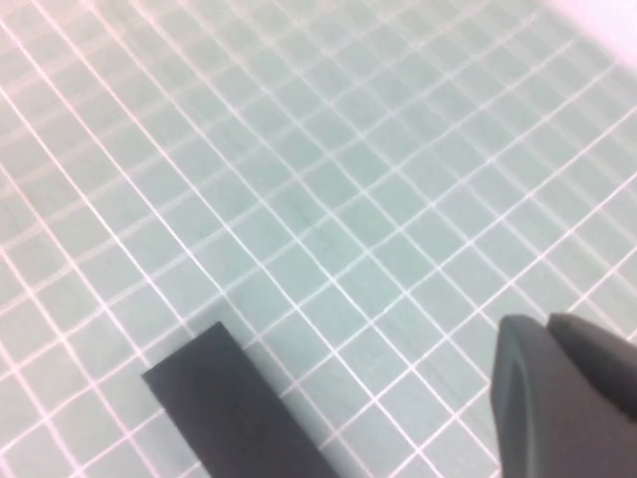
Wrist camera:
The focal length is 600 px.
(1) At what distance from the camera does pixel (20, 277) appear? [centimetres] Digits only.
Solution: 51.8
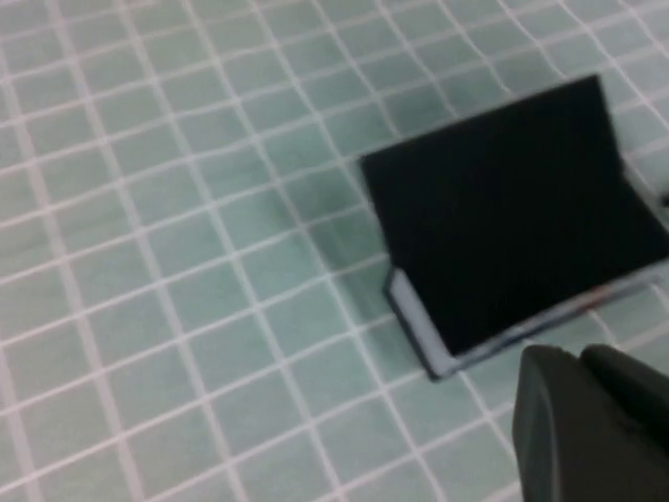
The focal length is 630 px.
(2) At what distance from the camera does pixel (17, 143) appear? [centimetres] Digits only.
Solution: 43.5
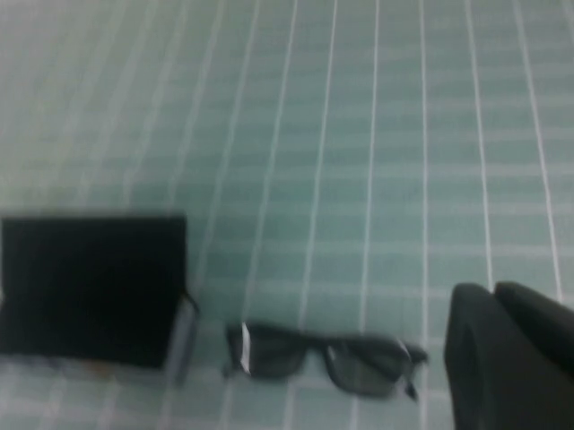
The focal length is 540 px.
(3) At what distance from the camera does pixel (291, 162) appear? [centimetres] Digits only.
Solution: 53.8
